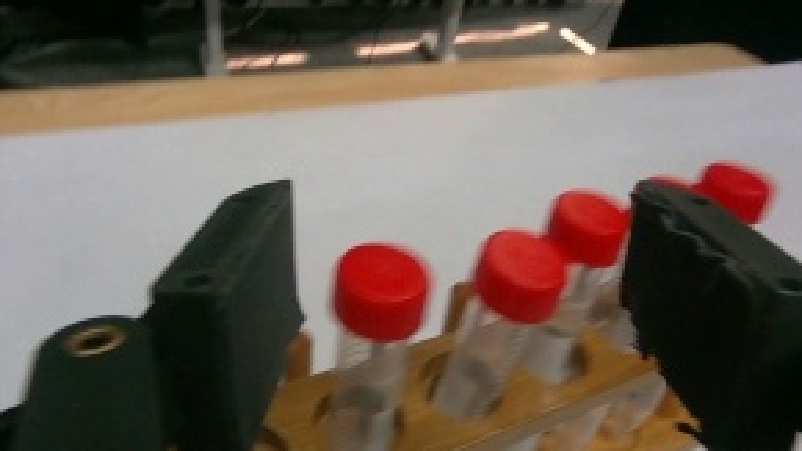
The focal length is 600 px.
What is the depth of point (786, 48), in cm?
129.4
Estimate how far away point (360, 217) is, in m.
0.349
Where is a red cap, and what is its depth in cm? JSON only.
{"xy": [380, 289], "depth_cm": 12.1}
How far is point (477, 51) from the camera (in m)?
2.119
